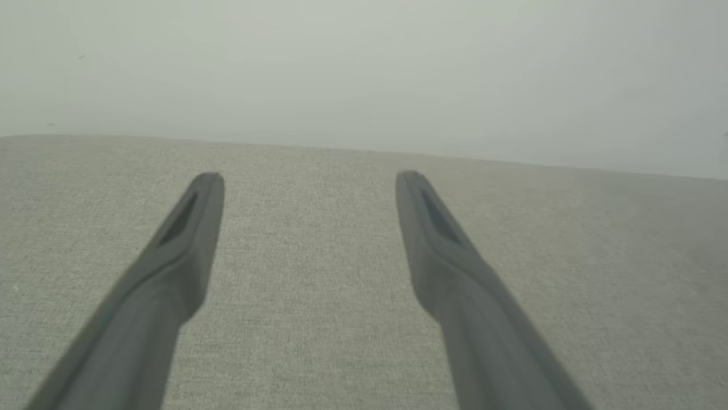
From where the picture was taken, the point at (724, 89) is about 722 millimeters away.
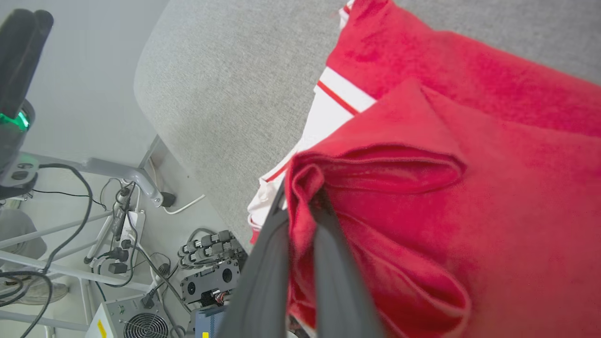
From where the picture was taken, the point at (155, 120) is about 305 millimeters away.
